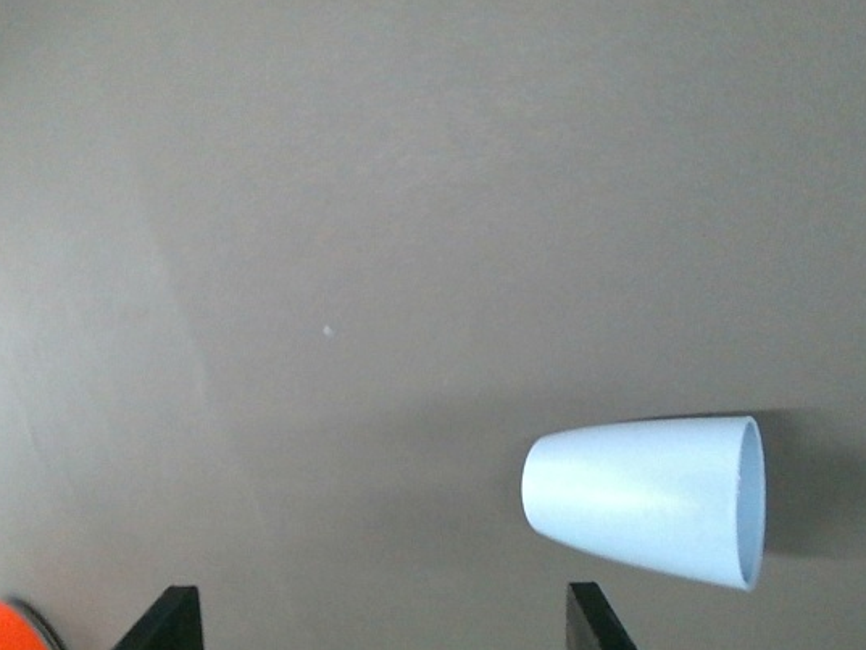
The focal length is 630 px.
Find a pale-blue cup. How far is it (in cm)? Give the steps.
Position in the image: (652, 494)
Edges: (523, 503), (765, 503)
Size in the image = 765 - 523 = 242 px
True size ≈ 11.7 cm
Depth = focal length · true size / size in the image = 630 · 11.7 / 242 = 30.5 cm
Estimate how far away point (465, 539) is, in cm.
42.0
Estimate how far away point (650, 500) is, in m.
0.28
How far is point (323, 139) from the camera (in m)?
0.38
